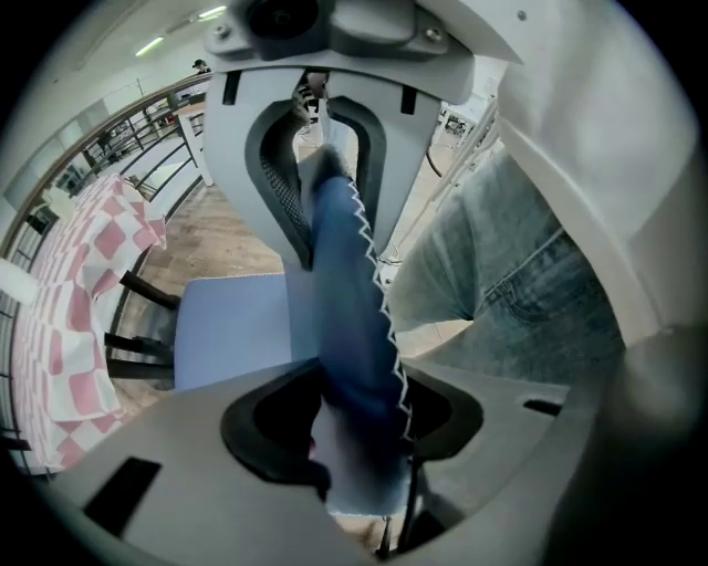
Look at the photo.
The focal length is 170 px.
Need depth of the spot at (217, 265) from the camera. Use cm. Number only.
87
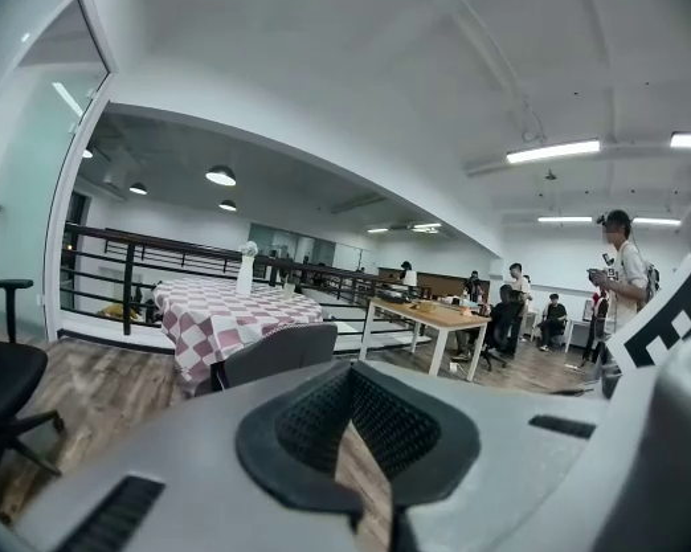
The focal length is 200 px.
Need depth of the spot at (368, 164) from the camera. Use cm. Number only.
224
